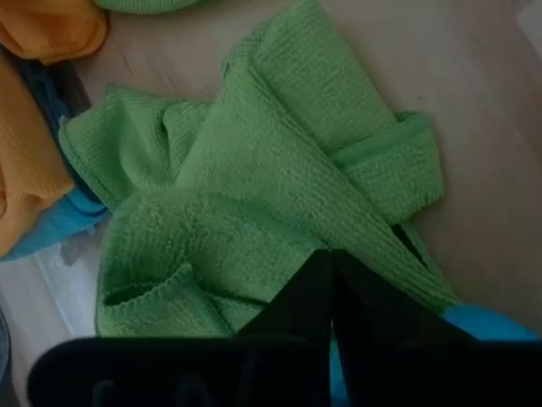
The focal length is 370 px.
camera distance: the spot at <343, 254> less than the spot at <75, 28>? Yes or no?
yes
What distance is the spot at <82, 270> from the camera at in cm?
27.7 centimeters
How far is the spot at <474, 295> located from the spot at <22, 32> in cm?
24.8 centimeters
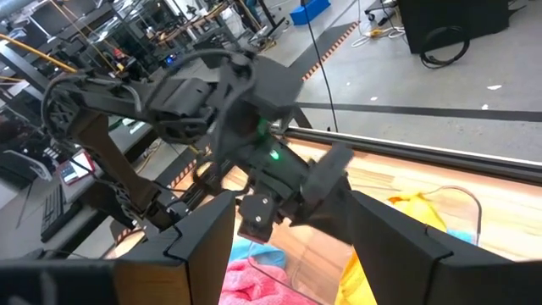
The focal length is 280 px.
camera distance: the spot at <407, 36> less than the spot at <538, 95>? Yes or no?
no
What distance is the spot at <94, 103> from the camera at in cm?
38.5 centimeters
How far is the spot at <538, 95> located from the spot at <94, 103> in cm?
196.0 centimeters
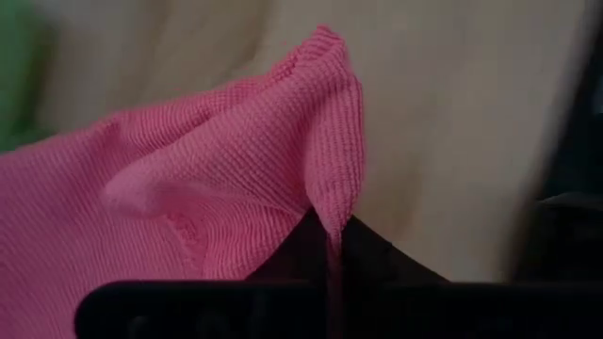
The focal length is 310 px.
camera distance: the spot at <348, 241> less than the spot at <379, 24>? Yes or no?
yes
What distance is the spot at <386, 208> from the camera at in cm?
14.9 centimeters
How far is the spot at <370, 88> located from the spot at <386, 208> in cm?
5.9 centimeters
